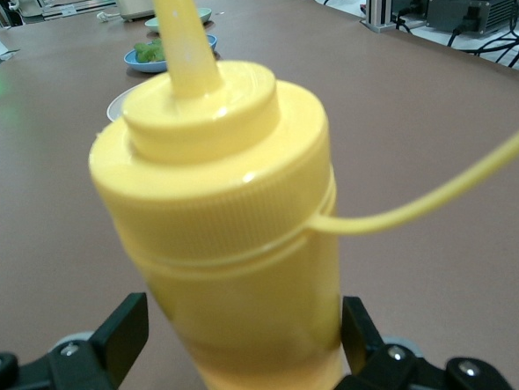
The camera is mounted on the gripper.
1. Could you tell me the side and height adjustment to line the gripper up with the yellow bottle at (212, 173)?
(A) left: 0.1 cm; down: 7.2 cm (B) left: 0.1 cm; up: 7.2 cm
(B) left: 0.1 cm; up: 7.2 cm
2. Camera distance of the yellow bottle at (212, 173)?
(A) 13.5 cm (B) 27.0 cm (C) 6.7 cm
(C) 6.7 cm
